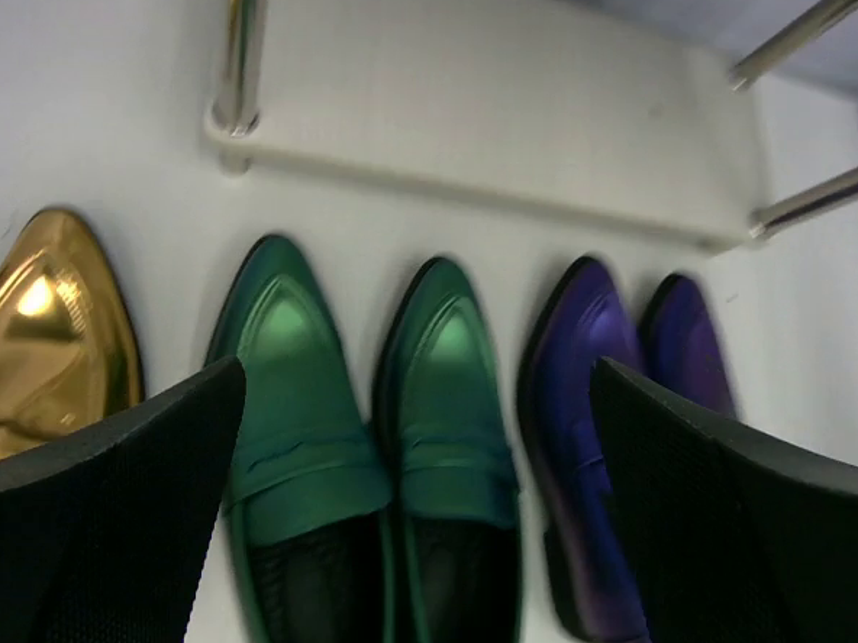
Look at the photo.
Input: Does the purple shoe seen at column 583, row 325 lie within pixel columns width / 2 to width?
Output: Yes
Input: After a top-bottom mirror of this image, would the purple shoe sit in the right or left half?
Output: Right
